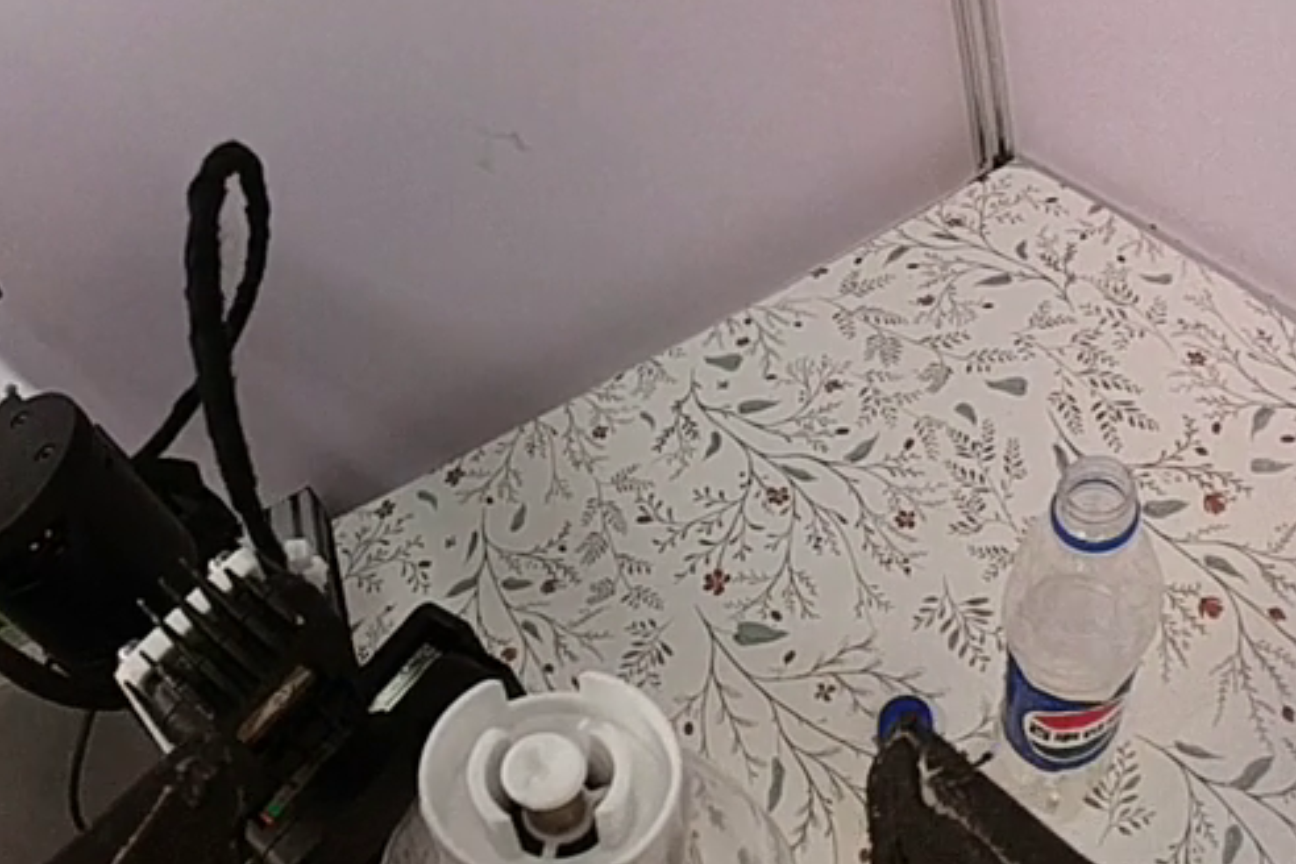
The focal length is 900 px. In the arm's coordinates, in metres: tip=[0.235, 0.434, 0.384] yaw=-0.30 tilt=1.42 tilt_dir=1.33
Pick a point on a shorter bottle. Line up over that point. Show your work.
Shorter bottle: at (1083, 591)
Where the gripper would land: (552, 775)
Error right in the picture ≈ 0.122 m
Error up in the picture ≈ 0.105 m
Picture right, in the arm's axes = (cos(yaw), sin(yaw)) = (cos(-0.30), sin(-0.30)) = (0.955, -0.296)
Picture up, in the arm's axes = (-sin(yaw), cos(yaw)) = (0.296, 0.955)
Move = error right · picture right + error up · picture up = 0.122 · (0.955, -0.296) + 0.105 · (0.296, 0.955) = (0.148, 0.064) m
New position = tip + move = (0.235, 0.434) + (0.148, 0.064) = (0.383, 0.498) m
Length of the move = √(0.148² + 0.064²) = 0.161 m
Lined up to begin with (within 0.02 m)? 0.161 ≥ 0.02, so no
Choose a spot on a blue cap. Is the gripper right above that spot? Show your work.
Blue cap: at (902, 709)
Where the gripper would land: (552, 775)
Error right in the picture ≈ 0.065 m
Error up in the picture ≈ 0.178 m
Picture right, in the arm's axes = (cos(yaw), sin(yaw)) = (cos(-0.30), sin(-0.30)) = (0.955, -0.296)
Picture up, in the arm's axes = (-sin(yaw), cos(yaw)) = (0.296, 0.955)
Move = error right · picture right + error up · picture up = 0.065 · (0.955, -0.296) + 0.178 · (0.296, 0.955) = (0.115, 0.151) m
New position = tip + move = (0.235, 0.434) + (0.115, 0.151) = (0.350, 0.585) m
Length of the move = √(0.115² + 0.151²) = 0.190 m
Lined up (within 0.02 m)? 0.190 ≥ 0.02, so no
